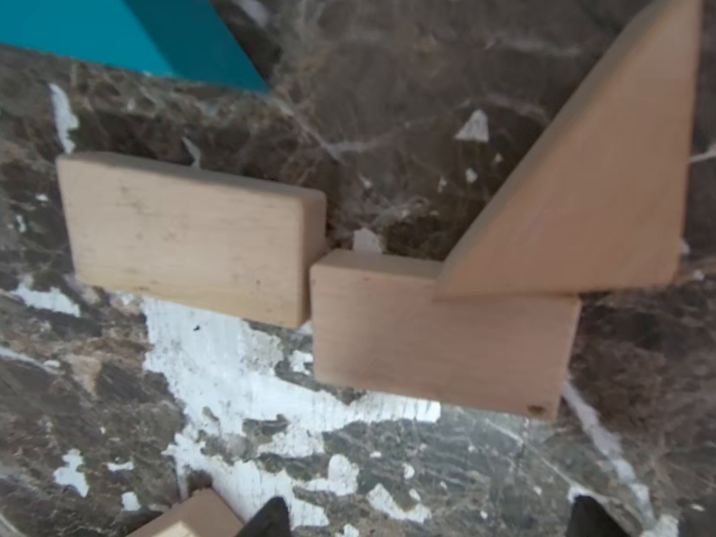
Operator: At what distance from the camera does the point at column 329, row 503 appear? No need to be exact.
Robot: roughly 13 centimetres
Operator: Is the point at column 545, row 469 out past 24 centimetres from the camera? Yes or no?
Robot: no
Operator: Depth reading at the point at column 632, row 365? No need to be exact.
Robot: roughly 9 centimetres
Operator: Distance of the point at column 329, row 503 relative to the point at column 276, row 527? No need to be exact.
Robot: roughly 5 centimetres
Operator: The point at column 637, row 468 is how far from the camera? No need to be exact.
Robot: roughly 9 centimetres
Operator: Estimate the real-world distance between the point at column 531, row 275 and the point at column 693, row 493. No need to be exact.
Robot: roughly 9 centimetres
